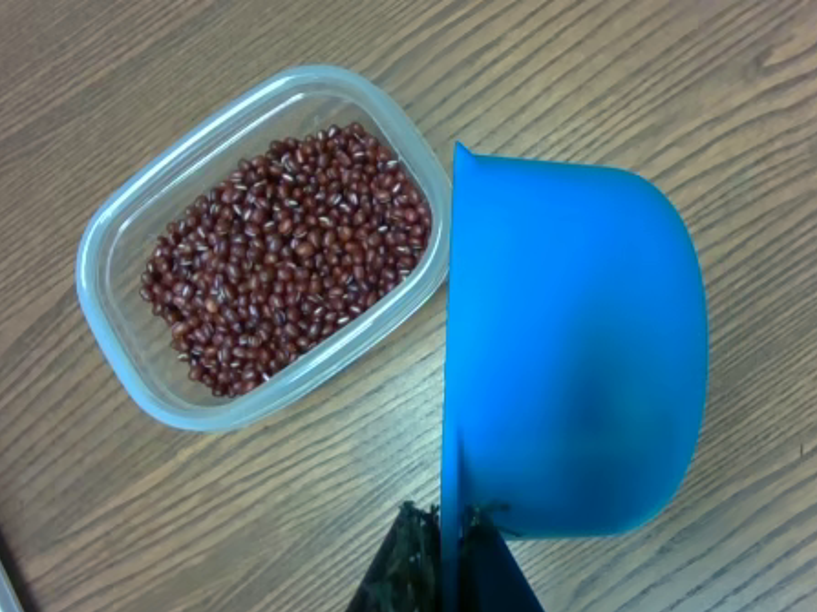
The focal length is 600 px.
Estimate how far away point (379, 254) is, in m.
0.268
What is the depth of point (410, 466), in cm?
30.2
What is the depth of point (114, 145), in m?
0.340
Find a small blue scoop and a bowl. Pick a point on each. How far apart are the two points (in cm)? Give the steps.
Small blue scoop: at (576, 373), depth ≈ 9.6 cm
Bowl: at (311, 97), depth ≈ 25.7 cm
Difference in the image plane ≈ 13.5 cm
Depth difference = 25.7 - 9.6 = 16.1 cm
Distance = √(difference in the image plane² + depth difference²) = √(13.5² + 16.1²) = 21.0 cm
